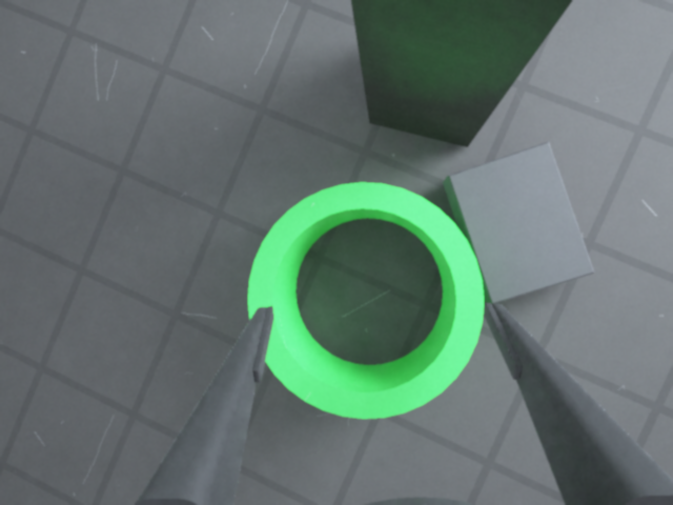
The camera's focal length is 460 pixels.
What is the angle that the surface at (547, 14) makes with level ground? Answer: ~90°
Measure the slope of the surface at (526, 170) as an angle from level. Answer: ~0°
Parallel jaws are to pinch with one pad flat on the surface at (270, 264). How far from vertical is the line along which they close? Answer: ~0°
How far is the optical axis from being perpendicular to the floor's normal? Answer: ~83°
